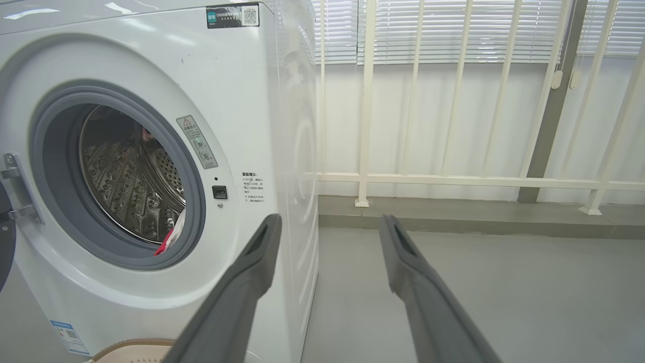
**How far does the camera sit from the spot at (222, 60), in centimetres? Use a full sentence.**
The spot at (222, 60) has a depth from the camera of 31.8cm.

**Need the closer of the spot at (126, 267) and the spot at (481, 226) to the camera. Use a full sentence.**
Of the spot at (126, 267) and the spot at (481, 226), the camera is closer to the spot at (126, 267).

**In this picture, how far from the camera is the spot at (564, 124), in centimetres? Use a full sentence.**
Along the camera's viewing axis, the spot at (564, 124) is 124.0cm out.

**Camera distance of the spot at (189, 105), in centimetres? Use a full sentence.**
The spot at (189, 105) appears at a camera distance of 35.8cm.

